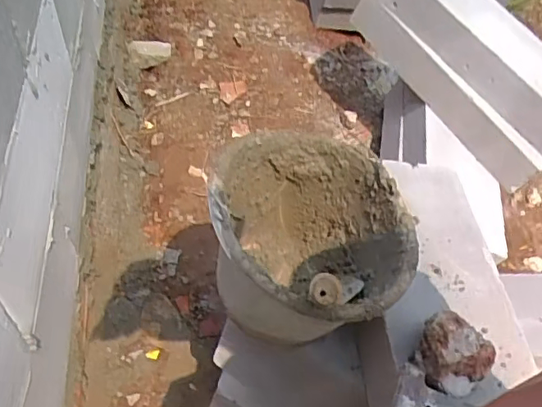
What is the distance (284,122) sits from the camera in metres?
1.652

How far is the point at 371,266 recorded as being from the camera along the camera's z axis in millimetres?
748

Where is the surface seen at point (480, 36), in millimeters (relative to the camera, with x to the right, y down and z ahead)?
(485, -386, 1305)

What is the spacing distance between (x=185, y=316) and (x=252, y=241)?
17.56 inches

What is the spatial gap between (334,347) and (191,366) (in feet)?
1.617

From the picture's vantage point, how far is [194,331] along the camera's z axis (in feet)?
4.009

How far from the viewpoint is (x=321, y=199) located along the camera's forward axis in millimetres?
832

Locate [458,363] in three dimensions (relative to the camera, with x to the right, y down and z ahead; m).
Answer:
(0.212, 0.181, 0.636)

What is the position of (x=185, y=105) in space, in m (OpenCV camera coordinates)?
(-0.251, -0.288, 1.620)

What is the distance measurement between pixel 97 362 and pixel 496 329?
76.3 centimetres

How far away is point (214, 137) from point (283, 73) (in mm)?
324

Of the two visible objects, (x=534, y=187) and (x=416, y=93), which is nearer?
(x=416, y=93)

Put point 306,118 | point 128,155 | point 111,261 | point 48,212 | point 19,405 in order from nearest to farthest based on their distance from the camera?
1. point 19,405
2. point 48,212
3. point 111,261
4. point 128,155
5. point 306,118

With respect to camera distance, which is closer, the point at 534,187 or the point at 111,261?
the point at 111,261

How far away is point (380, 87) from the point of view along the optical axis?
1705 mm

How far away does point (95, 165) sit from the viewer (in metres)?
1.276

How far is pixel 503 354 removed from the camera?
729 millimetres

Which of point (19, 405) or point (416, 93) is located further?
point (416, 93)

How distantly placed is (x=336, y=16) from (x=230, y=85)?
43.3 centimetres

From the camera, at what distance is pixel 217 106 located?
5.331 ft

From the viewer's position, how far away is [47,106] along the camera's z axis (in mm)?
903

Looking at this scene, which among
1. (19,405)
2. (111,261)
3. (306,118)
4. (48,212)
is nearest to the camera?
(19,405)

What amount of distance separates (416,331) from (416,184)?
0.251 meters
